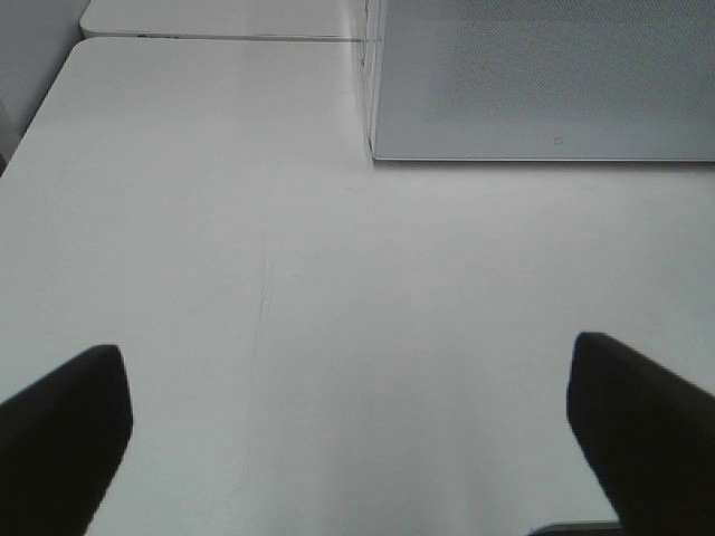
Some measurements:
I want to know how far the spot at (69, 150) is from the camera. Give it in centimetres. Looks like 55.0 cm.
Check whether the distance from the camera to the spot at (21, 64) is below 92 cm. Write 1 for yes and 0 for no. 1
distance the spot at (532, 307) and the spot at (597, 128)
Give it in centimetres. Approximately 19.2 cm.
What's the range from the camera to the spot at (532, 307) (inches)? Maybe 16.9 in.
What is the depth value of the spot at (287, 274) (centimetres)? The depth is 44.8 cm.
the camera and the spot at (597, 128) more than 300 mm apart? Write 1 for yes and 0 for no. 1
